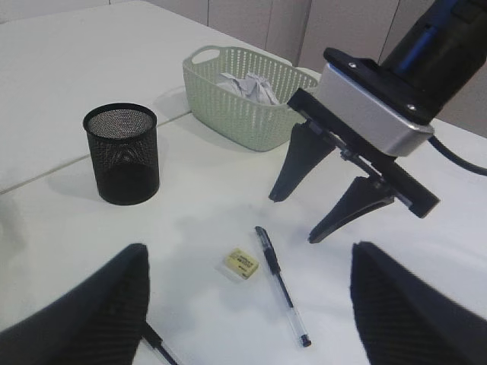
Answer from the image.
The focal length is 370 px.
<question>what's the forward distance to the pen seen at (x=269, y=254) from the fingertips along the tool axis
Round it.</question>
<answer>27 centimetres</answer>
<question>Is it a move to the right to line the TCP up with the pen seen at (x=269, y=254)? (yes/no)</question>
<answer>yes</answer>
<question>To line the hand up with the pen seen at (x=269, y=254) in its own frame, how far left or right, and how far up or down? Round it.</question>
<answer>right 3 centimetres, down 17 centimetres</answer>
